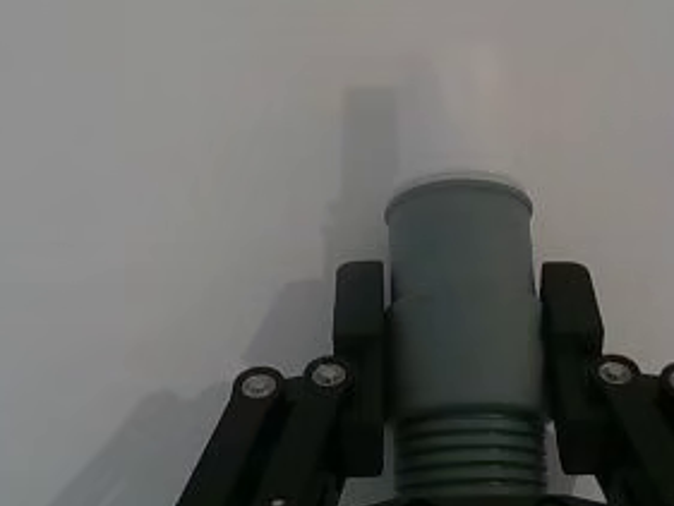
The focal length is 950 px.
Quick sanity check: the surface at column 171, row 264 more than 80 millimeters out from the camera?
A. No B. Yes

B.

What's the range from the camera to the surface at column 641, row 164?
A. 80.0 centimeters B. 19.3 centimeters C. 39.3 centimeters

B.

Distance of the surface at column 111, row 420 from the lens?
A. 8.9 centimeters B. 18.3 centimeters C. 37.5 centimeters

B.

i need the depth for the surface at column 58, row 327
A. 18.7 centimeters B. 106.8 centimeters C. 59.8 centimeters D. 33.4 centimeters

A.

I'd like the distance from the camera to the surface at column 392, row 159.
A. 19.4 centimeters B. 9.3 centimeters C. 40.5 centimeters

A.

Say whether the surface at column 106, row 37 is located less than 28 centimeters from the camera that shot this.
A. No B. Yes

B.

